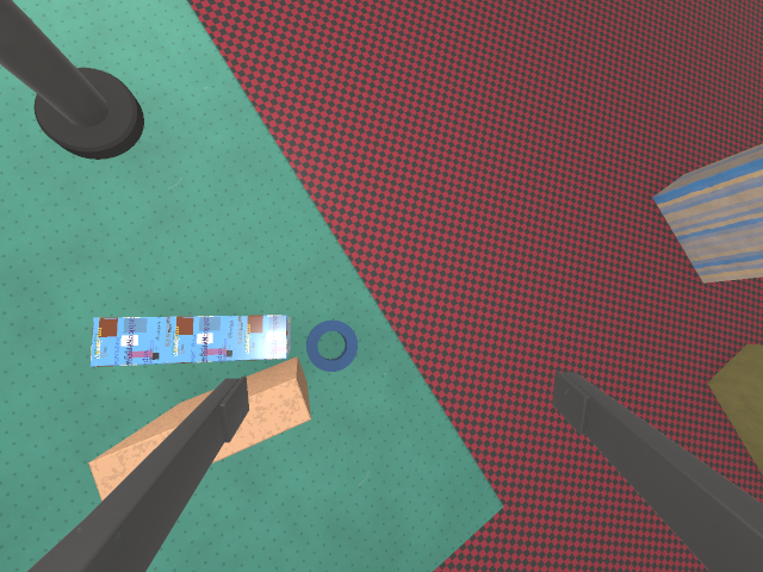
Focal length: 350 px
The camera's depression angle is 76 degrees.
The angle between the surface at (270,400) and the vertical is 90 degrees.
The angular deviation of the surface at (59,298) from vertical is 90 degrees.
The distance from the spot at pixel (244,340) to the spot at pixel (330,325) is 11.4 centimeters.
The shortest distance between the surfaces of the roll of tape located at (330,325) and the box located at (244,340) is 1.7 centimeters.
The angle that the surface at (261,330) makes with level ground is 0 degrees.
